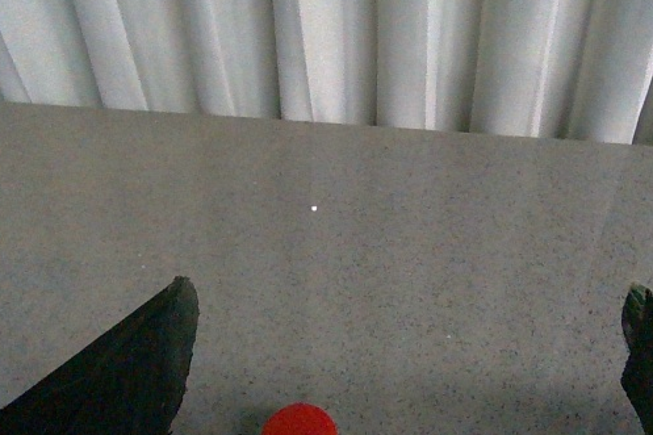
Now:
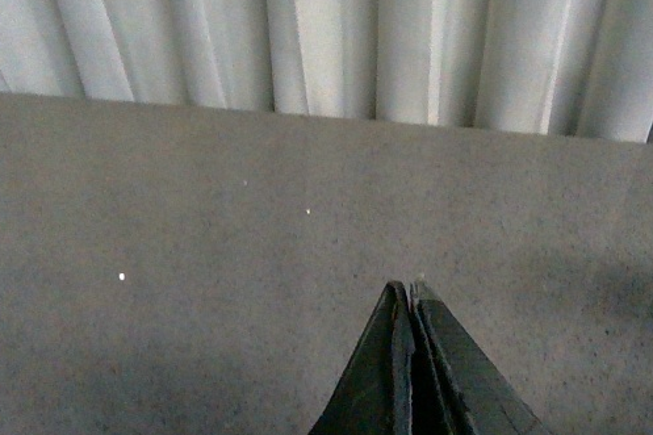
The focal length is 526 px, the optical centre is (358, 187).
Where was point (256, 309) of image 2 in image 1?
[268, 294]
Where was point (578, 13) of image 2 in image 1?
[565, 23]
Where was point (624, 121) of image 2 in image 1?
[610, 124]
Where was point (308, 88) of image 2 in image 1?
[312, 97]
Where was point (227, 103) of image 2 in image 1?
[236, 111]
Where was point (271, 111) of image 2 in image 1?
[277, 118]
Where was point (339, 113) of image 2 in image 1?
[342, 120]
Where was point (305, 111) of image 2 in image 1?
[310, 118]
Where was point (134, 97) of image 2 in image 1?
[148, 107]
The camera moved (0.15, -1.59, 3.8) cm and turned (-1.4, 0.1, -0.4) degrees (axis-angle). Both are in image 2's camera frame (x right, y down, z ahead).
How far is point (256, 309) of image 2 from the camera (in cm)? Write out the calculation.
Match in image 1: (268, 294)
Lens distortion: small
Corrected for the turn = (268, 294) rotated by (1.4, -0.1, 0.4) degrees = (267, 280)
Parallax in y = 280 - 309 = -29 px
Pixels from centre = 280 - 187 = 93 px
Depth = (focal length * move down - pixels from centre * move ahead) / parallax = (526 * (-1.59) - 93 * 3.8) / (-29) = (-836.34 - 353.4) / (-29) = -1189.74 / (-29) = 41.0 cm
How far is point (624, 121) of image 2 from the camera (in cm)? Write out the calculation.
Match in image 1: (610, 124)
Lens distortion: small
Corrected for the turn = (610, 124) rotated by (1.4, -0.1, 0.4) degrees = (610, 113)
Parallax in x = 610 - 624 = -14 px
Pixels from centre = 610 - 358 = 252 px
Depth = (focal length * move right - pixels from centre * move ahead) / parallax = (526 * 0.15 - 252 * 3.8) / (-14) = (78.9 - 957.6) / (-14) = -878.7 / (-14) = 62.8 cm
